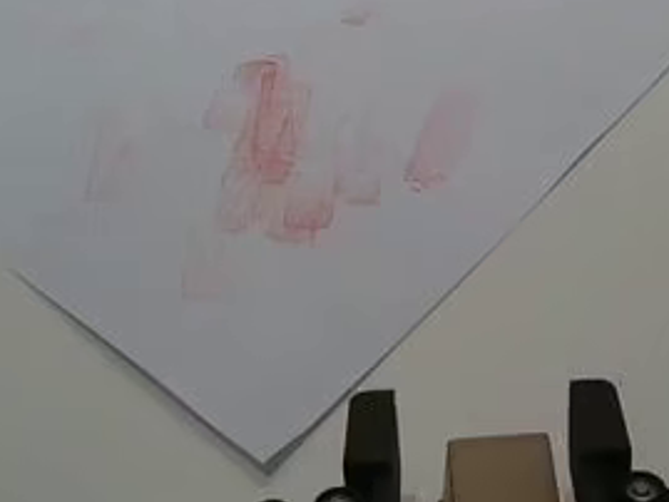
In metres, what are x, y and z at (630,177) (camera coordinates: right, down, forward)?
(0.085, -0.021, 0.273)

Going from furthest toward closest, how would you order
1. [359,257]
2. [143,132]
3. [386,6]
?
[386,6] → [143,132] → [359,257]

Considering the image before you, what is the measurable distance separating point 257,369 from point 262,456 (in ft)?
0.072

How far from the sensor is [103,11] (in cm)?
32.1

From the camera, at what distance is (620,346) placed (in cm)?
23.6

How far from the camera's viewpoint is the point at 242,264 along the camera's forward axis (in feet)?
0.842

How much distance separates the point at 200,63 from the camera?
1.003ft

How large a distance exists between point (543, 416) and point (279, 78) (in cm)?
13.5

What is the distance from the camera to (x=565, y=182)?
0.893 feet

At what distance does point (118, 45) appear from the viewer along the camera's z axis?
31.0 cm

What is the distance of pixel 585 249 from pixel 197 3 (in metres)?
0.153

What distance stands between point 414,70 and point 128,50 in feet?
0.291

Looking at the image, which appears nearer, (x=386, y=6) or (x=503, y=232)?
(x=503, y=232)

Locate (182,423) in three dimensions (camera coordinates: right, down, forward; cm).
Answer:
(-3.3, 3.8, 22.9)

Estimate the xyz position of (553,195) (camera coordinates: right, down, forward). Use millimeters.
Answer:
(61, -16, 270)

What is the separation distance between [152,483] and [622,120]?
0.550ft

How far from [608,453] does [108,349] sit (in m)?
0.131

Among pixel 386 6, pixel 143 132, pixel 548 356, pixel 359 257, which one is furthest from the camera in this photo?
pixel 386 6

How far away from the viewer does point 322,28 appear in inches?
12.44

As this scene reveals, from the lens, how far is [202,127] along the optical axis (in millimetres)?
288

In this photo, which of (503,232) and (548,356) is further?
(503,232)

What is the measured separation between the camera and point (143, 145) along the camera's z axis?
28.4 centimetres
